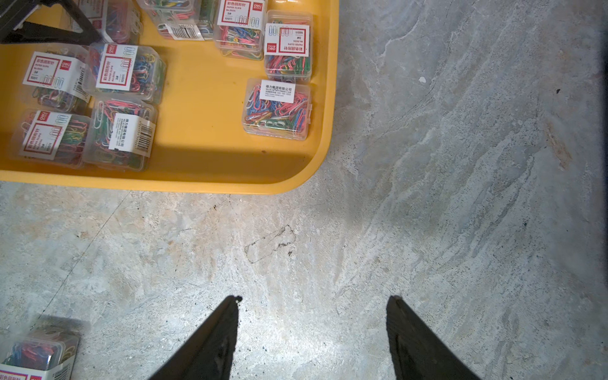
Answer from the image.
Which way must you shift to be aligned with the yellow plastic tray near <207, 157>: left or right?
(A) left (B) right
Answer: (A)
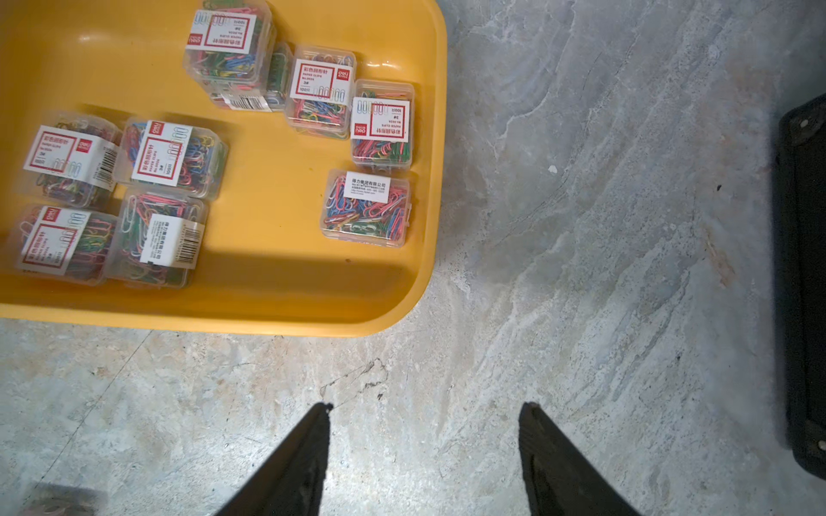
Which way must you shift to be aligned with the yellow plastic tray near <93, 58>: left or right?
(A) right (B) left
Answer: (B)
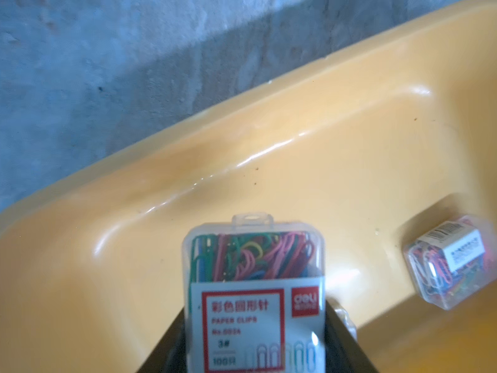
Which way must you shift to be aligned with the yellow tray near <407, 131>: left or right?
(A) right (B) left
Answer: (A)
